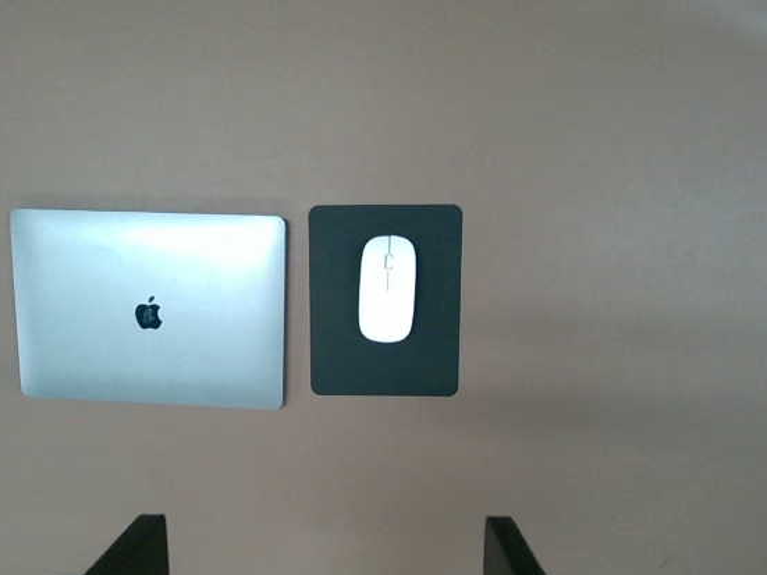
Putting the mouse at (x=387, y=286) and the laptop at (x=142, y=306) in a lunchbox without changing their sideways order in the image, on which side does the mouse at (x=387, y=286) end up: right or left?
right
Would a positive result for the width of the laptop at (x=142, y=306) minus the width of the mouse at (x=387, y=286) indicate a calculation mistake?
no
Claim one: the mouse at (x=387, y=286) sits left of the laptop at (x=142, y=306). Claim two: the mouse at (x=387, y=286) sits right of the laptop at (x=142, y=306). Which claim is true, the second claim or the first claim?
the second claim
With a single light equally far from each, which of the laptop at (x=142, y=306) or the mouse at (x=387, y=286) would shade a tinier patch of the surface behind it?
the mouse
